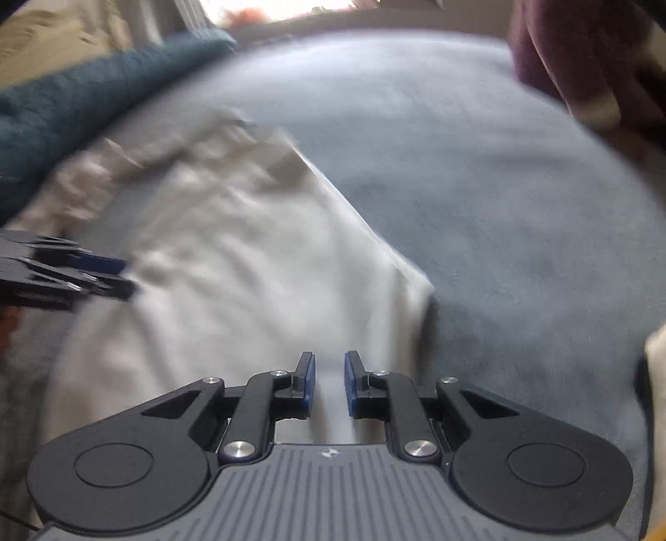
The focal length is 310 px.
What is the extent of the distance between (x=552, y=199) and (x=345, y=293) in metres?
0.210

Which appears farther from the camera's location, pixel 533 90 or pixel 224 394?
pixel 533 90

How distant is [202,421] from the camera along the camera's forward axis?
0.068 metres

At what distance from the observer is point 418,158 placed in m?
0.285

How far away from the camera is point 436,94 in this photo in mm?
395

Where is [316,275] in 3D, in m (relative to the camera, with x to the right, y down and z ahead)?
(-0.011, -0.008, 0.220)

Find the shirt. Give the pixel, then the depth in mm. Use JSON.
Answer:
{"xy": [249, 271], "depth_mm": 233}

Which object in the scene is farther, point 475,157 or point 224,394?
point 475,157

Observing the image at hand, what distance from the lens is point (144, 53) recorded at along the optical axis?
73.1 centimetres

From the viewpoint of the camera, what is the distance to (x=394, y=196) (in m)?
0.254

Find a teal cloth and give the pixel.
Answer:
[83,96]

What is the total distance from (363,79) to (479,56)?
343 mm

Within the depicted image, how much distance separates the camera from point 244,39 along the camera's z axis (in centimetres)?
136.2

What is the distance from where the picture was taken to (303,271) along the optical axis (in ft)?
0.736

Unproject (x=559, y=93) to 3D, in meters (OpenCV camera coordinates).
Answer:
(0.352, -0.299, 0.315)

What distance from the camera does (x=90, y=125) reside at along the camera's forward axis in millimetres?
608

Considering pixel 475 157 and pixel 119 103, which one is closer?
pixel 475 157

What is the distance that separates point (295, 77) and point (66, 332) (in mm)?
625

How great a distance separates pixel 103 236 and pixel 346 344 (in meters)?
0.349
